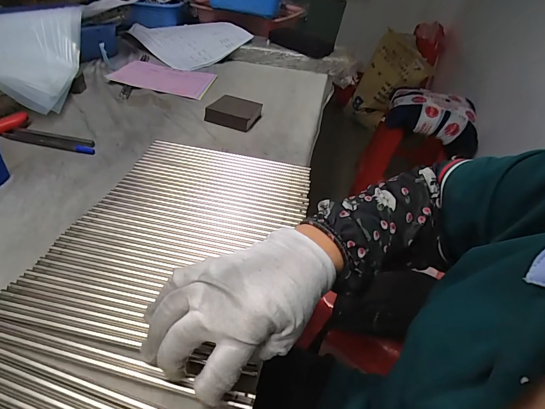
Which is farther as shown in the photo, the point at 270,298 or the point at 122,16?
the point at 122,16

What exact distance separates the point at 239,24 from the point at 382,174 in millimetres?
921

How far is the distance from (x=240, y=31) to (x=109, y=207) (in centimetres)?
60.2

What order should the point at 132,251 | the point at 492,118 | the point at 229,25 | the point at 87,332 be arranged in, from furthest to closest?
1. the point at 492,118
2. the point at 229,25
3. the point at 132,251
4. the point at 87,332

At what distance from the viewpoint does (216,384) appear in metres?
0.21

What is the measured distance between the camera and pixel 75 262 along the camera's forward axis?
0.31 m

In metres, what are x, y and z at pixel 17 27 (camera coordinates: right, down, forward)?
(-0.418, -0.291, 0.525)

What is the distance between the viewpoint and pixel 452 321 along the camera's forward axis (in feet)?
0.66

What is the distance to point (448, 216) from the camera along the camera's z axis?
1.002 feet

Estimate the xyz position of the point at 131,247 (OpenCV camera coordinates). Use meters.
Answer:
(-0.142, 0.043, 0.330)

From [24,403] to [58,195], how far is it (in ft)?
0.77

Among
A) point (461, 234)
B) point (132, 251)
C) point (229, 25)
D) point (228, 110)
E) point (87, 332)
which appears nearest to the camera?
point (87, 332)

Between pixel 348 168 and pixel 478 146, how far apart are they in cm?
86.5

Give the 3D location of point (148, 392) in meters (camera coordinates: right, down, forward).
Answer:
(-0.090, 0.136, 0.237)

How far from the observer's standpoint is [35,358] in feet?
0.78

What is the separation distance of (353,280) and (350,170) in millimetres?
1976

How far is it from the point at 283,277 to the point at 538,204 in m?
0.18

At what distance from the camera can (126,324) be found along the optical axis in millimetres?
268

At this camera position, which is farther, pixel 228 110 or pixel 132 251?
pixel 228 110

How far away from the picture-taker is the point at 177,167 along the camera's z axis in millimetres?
441

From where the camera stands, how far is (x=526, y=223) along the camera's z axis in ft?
0.78

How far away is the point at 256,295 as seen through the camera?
0.23 m

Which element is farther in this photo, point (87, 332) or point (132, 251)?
point (132, 251)
